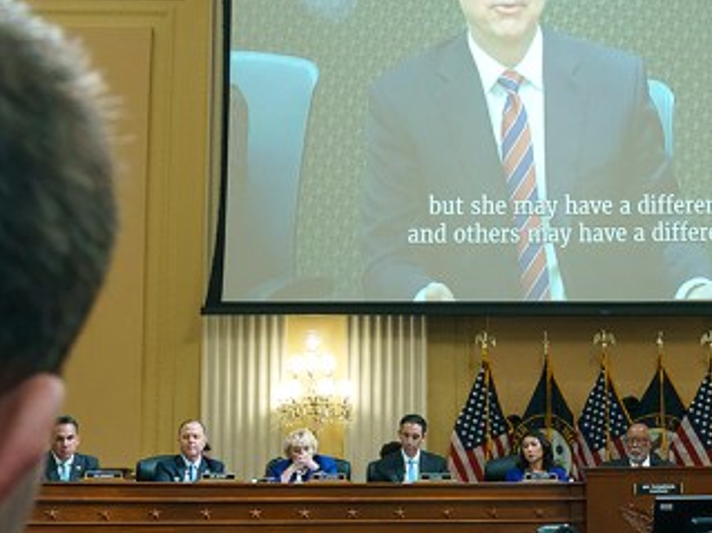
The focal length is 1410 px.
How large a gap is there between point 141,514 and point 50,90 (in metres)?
8.47

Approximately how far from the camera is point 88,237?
2.27 ft

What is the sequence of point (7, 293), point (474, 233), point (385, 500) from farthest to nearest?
point (474, 233) → point (385, 500) → point (7, 293)

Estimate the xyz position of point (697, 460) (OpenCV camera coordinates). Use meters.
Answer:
(2.83, 1.61, 11.46)

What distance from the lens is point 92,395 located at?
1235 cm

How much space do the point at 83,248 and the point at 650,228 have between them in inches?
434

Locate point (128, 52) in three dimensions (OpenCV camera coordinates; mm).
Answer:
(-1935, -1844, 12908)

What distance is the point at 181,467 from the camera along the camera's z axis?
1002cm

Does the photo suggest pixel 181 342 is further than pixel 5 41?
Yes

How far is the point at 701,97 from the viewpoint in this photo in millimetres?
11577

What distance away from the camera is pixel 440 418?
40.0 ft

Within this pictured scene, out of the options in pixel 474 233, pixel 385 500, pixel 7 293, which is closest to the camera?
pixel 7 293

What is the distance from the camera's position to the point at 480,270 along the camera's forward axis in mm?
11415

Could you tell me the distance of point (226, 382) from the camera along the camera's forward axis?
39.9 ft

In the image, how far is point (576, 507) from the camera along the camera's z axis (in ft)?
29.5

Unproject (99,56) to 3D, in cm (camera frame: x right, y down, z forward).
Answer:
(-214, -177, 1270)

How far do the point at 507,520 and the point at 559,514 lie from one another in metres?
0.34

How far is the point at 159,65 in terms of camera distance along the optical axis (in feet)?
42.4

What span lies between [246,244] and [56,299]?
11.0 metres

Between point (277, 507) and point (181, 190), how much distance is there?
4345 millimetres

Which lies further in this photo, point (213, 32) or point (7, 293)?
point (213, 32)

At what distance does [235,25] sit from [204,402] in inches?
123

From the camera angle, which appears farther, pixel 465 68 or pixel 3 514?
pixel 465 68
